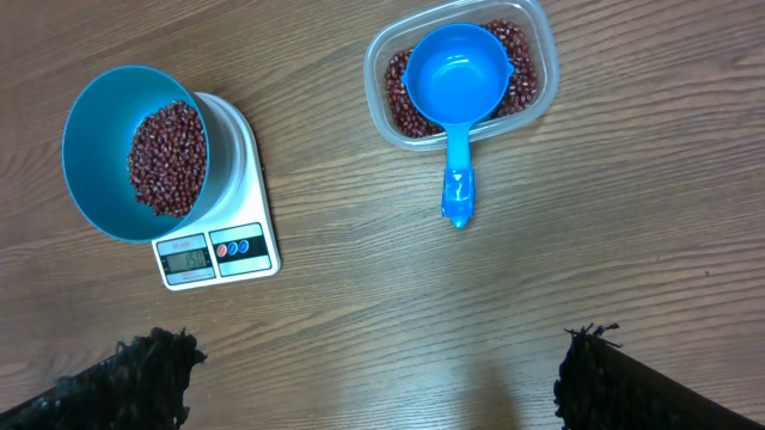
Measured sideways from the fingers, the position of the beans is 22.3 cm to the left.
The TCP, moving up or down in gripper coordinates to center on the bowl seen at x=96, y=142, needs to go 2.9 cm down.
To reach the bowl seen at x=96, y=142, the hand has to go left.
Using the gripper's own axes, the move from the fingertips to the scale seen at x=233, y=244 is 16.8 cm to the left, 14.4 cm down and 31.3 cm forward.
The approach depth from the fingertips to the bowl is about 32.6 cm.
